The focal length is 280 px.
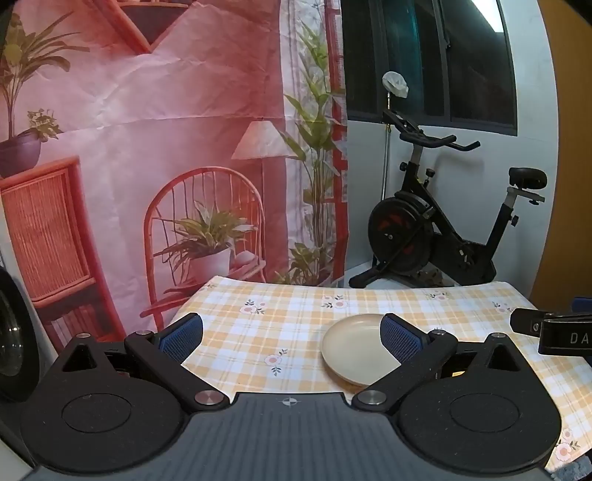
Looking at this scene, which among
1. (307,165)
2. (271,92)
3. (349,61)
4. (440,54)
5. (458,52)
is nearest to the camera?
(271,92)

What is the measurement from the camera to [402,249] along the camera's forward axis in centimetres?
155.4

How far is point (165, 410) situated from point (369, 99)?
212.8 centimetres

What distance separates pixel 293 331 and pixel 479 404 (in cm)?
52.3

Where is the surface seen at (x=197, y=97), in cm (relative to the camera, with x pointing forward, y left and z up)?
(63.3, 24.7, 41.0)

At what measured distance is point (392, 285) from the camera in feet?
5.374

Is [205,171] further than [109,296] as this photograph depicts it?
Yes

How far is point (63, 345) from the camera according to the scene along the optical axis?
1.614 feet

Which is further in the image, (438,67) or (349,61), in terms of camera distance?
(349,61)

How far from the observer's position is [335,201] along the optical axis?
118.7 centimetres

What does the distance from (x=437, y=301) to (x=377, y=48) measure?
1936 mm

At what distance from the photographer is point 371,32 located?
1546 millimetres

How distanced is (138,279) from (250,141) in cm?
51.5

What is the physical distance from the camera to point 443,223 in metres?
1.303

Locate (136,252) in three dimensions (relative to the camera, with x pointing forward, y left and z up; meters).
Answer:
(0.629, 0.388, -0.004)

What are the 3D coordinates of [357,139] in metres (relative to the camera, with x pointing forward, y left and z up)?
(1.633, -0.434, 0.707)

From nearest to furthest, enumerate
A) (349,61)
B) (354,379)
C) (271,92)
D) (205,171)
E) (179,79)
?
(354,379) < (179,79) < (205,171) < (271,92) < (349,61)

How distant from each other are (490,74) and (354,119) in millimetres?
986

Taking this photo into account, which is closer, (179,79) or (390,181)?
(179,79)

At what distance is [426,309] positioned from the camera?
0.589 meters

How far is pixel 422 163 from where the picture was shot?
1419 millimetres

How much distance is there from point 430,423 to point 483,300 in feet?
2.389

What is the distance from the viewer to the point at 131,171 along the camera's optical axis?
568mm
